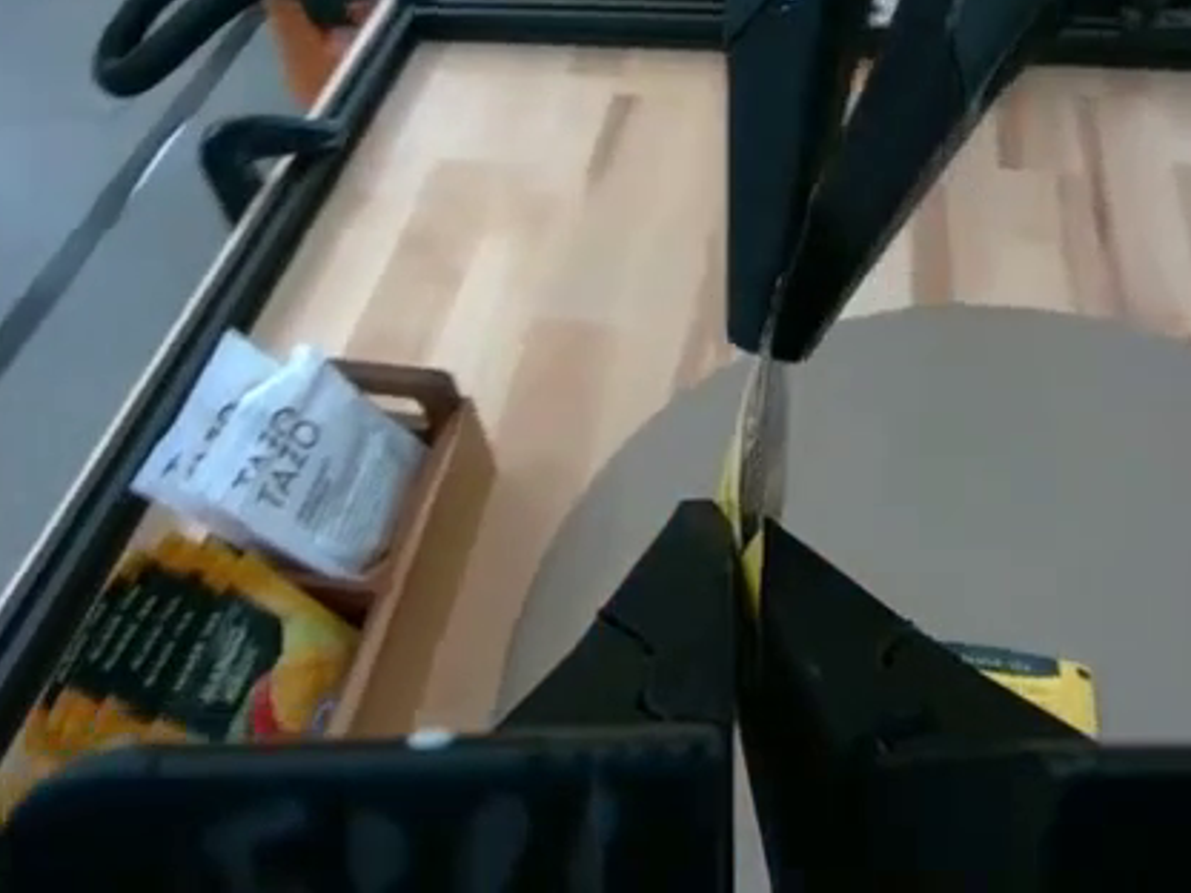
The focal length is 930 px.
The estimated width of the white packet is 0.07 metres.
